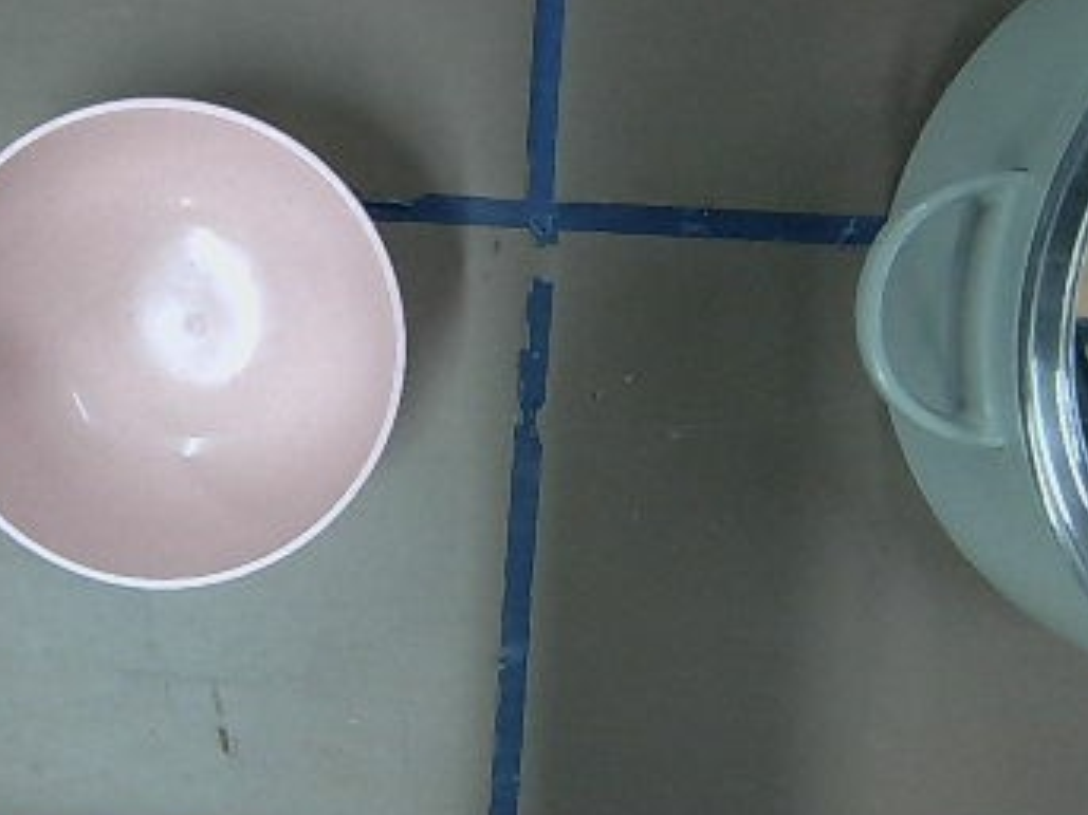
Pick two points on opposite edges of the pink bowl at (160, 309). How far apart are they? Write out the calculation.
Actual size ≈ 14.8 cm
Edge pixels: (160, 99), (160, 585)
Size in the image = 585 - 99 = 486 px
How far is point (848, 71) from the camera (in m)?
0.495
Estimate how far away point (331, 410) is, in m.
0.487
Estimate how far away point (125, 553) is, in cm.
45.5
